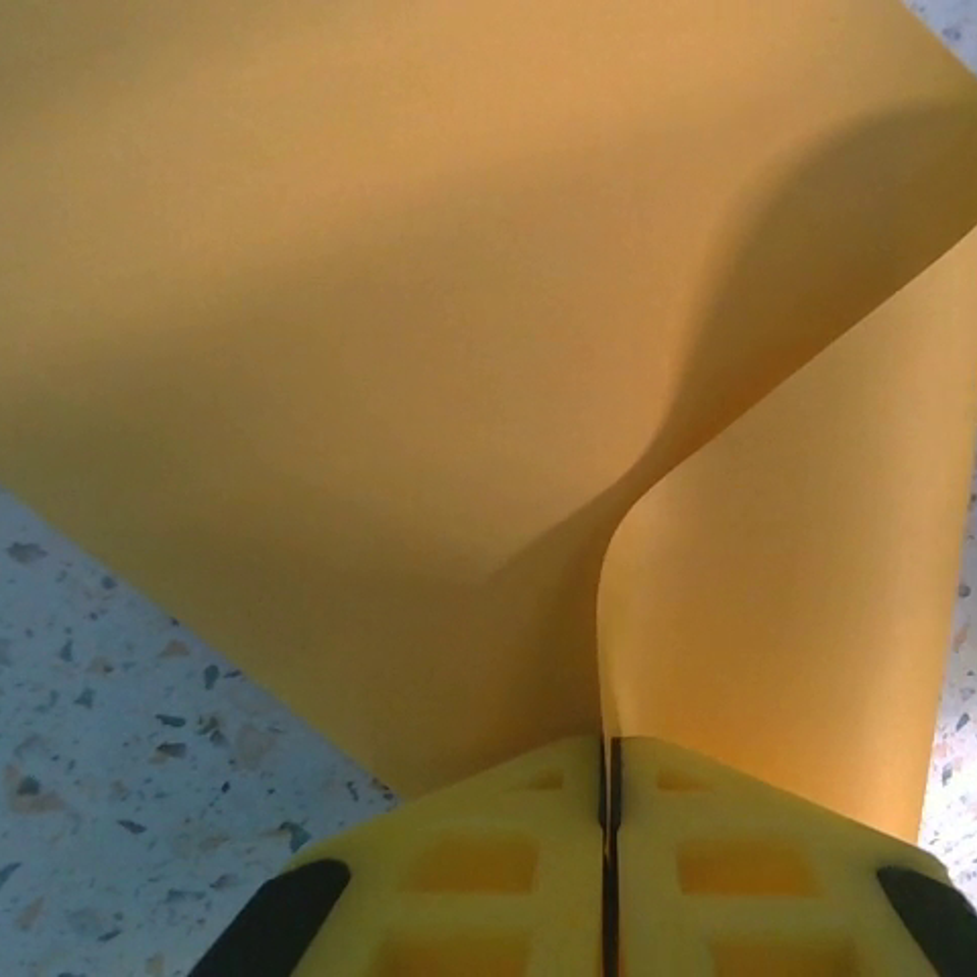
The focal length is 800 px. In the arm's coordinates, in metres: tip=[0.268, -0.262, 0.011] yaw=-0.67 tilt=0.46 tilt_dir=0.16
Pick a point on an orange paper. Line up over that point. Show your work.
Orange paper: at (359, 306)
Where the gripper would land: (607, 772)
Error right in the image ≈ -0.026 m
Error up in the image ≈ 0.054 m
Image right, in the arm's axes = (cos(yaw), sin(yaw)) = (cos(-0.67), sin(-0.67)) = (0.784, -0.621)
Image up, in the arm's axes = (-sin(yaw), cos(yaw)) = (0.621, 0.784)
Move = error right * image right + error up * image up = -0.026 * (0.784, -0.621) + 0.054 * (0.621, 0.784) = (0.013, 0.058) m
Goal = tip + move = (0.268, -0.262) + (0.013, 0.058) = (0.281, -0.204) m
Length of the move = sqrt(0.013^2 + 0.058^2) = 0.059 m
Lined up already (within 0.02 m)? 0.059 >= 0.02, so no
